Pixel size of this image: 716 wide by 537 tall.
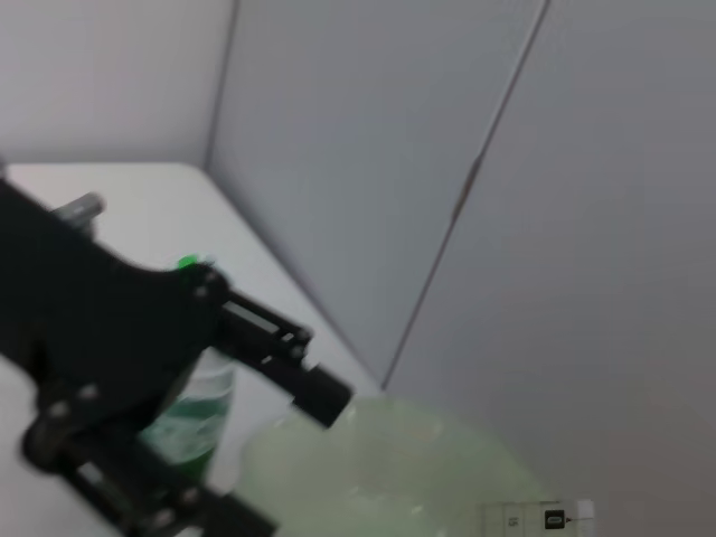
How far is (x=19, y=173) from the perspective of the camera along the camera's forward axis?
0.675m

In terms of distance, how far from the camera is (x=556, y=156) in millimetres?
388

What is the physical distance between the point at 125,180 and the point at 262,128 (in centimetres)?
17.4

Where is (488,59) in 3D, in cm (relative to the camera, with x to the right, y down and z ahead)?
(7.6, -13.1, 42.3)

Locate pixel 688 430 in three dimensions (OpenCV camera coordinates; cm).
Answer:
(16.1, 8.0, 34.0)

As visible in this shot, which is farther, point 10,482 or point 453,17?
point 453,17

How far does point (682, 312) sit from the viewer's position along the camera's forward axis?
33.7 centimetres

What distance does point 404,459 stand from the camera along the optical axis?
1.493 feet

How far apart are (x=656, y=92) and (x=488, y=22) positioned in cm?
12.4

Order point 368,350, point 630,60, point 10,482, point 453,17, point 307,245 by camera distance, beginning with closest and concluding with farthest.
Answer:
point 630,60, point 10,482, point 453,17, point 368,350, point 307,245

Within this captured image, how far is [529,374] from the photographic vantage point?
41.7 centimetres

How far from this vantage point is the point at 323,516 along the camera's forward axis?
43.3cm

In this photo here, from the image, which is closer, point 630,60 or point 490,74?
point 630,60

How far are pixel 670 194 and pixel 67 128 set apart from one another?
58.8cm

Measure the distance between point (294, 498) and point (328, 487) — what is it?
26 millimetres

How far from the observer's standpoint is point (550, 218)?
394mm

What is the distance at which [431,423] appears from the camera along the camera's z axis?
18.19 inches

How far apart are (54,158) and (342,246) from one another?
349mm

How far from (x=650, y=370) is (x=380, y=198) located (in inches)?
9.43

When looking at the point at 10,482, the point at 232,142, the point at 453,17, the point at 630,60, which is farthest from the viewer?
the point at 232,142

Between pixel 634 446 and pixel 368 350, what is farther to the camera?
pixel 368 350

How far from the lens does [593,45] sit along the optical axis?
0.364m

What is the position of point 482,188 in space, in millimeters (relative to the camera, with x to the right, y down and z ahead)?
(75, -52, 435)
